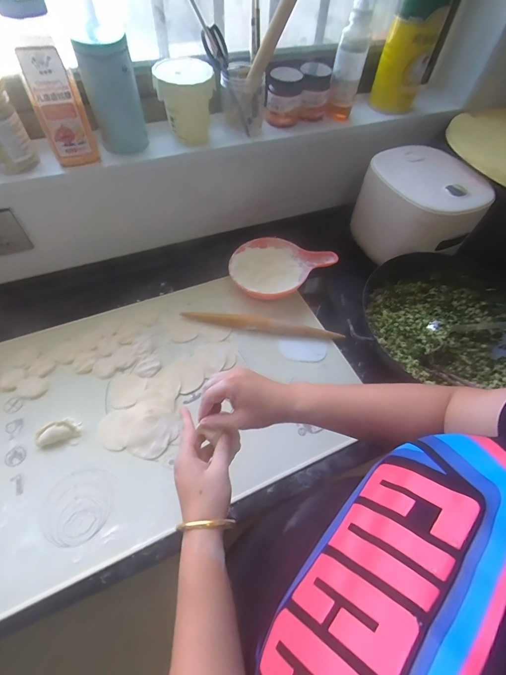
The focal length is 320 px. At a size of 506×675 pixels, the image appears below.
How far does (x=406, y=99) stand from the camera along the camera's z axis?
2.648ft

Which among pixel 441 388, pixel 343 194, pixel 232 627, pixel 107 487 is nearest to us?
pixel 232 627

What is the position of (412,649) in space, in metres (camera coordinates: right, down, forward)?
(0.078, 0.152, 0.154)

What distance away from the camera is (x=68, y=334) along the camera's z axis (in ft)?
2.10

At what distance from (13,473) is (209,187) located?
0.65m

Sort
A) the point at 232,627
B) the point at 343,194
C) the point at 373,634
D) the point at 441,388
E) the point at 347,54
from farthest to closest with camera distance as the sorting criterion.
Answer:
1. the point at 343,194
2. the point at 347,54
3. the point at 441,388
4. the point at 232,627
5. the point at 373,634

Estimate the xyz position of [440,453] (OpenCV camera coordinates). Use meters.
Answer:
(0.138, 0.086, 0.233)

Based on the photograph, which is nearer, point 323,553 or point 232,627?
point 323,553

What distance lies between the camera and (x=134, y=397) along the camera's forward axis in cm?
56.3

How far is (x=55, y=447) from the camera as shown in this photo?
1.697 feet

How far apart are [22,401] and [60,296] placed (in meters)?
0.32

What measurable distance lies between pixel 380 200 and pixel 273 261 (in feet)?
0.85

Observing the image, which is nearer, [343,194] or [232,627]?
[232,627]

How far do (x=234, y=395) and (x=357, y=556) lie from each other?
0.18m

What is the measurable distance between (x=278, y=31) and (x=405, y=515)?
698 mm

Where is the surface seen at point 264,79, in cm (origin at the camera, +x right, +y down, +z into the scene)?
(2.2, -48.5, 59.6)

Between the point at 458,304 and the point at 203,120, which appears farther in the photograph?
the point at 458,304

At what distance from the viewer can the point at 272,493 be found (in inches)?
19.52

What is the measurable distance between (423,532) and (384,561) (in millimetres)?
30

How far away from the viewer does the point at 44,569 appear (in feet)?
1.43

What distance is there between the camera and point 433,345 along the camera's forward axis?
59.5 centimetres

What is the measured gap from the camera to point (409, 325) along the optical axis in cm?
62.4

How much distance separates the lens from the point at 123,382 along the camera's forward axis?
58.2cm
